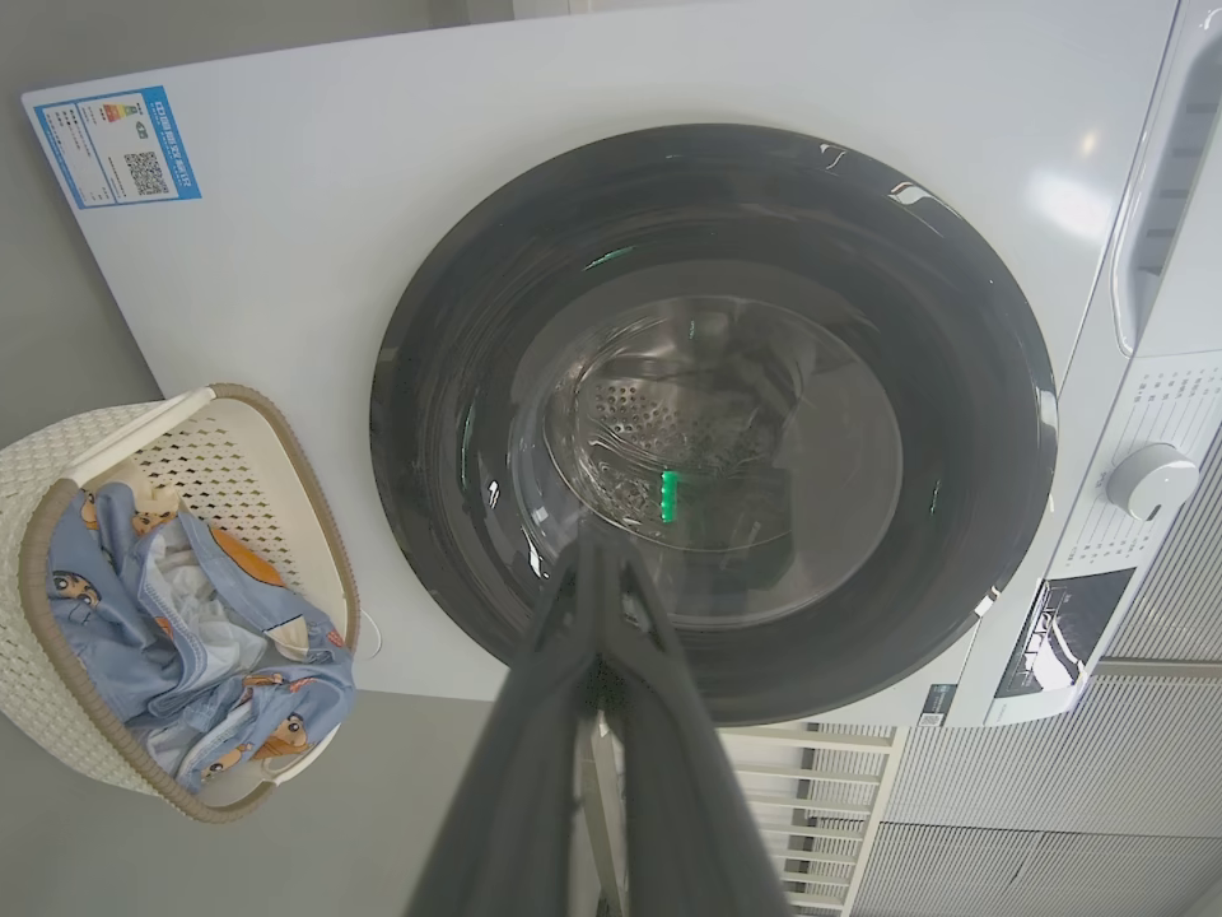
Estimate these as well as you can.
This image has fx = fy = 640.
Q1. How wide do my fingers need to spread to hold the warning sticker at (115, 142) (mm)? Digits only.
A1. 67

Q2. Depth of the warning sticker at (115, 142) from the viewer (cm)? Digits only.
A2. 40.1

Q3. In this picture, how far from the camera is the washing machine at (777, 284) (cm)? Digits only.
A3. 40.1

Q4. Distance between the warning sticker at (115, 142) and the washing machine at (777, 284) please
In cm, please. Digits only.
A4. 43.7

